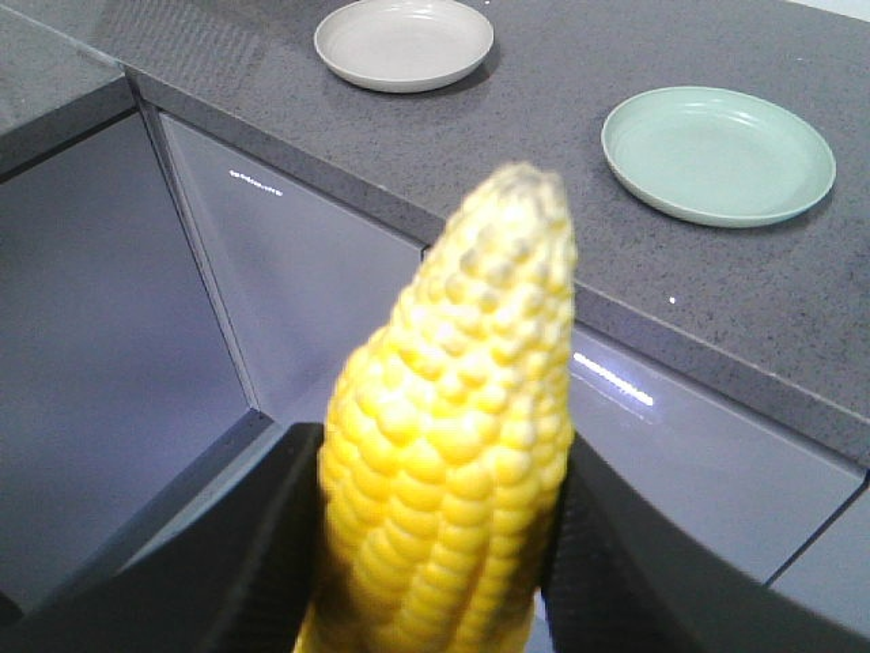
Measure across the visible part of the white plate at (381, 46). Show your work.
Real size ~ 19.4 cm
Endpoints: (316, 46), (490, 46)
Size in pixels = 490 - 316 = 174 px
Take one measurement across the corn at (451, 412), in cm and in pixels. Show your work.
Real size ~ 3.7 cm
Endpoints: (333, 398), (571, 427)
Size in pixels = sqrt((571 - 333)**2 + (427 - 398)**2) = 240 px
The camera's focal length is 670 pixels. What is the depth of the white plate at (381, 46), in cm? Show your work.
Depth = focal length * real size / size in pixels = 670 * 19.4 / 174 = 74.7 cm
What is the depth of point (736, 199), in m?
0.591
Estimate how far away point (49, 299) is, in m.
0.835
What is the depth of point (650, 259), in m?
0.551
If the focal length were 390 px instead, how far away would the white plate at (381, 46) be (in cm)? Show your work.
Depth = focal length * real size / size in pixels = 390 * 19.4 / 174 = 43.5 cm
